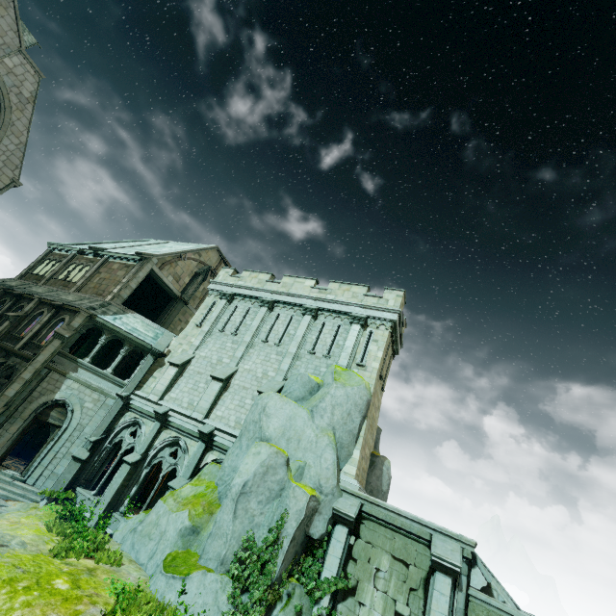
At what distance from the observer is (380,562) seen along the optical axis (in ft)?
35.6

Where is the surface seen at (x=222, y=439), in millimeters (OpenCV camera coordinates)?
(-4185, 6455, 15133)

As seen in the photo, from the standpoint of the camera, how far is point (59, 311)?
19.6 metres

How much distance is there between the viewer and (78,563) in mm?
9758

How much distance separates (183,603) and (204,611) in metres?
1.26

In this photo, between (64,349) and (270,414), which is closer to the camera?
(270,414)

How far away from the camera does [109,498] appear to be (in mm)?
14500

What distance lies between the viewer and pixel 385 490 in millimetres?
16312

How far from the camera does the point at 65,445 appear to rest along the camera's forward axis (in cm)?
1645

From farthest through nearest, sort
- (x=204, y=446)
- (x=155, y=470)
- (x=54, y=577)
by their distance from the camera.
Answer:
1. (x=155, y=470)
2. (x=204, y=446)
3. (x=54, y=577)

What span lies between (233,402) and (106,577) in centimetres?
816

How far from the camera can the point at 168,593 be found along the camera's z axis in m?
9.61

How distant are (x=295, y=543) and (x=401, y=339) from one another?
496 inches

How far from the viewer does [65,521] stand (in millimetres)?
13703

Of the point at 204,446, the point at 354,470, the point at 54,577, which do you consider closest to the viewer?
the point at 54,577

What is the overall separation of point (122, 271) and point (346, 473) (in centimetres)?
2047

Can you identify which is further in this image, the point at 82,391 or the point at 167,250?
the point at 167,250

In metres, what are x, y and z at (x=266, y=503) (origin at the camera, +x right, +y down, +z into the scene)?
(-1.49, 6.98, 10.97)

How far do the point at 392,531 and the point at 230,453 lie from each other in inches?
289

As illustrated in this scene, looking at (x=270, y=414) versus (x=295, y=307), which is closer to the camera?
(x=270, y=414)

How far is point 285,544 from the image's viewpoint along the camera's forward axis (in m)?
10.3

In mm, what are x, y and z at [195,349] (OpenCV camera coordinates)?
(-7145, 2668, 19625)

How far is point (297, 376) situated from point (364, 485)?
6.31 m
